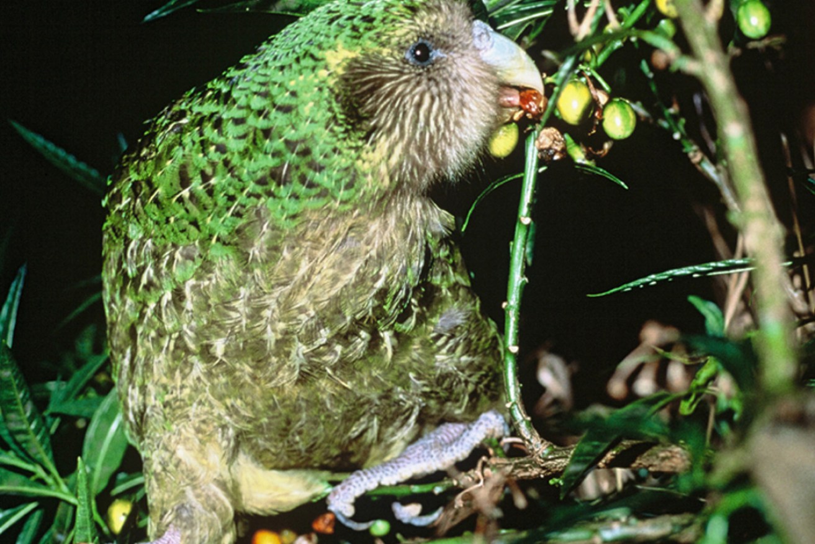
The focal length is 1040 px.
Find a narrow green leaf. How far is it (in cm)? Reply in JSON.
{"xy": [687, 273], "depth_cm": 47.7}
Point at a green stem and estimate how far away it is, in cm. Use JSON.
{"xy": [516, 304], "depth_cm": 46.5}
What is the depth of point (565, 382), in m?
0.647
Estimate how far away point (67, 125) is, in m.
0.669
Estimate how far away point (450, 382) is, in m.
0.603
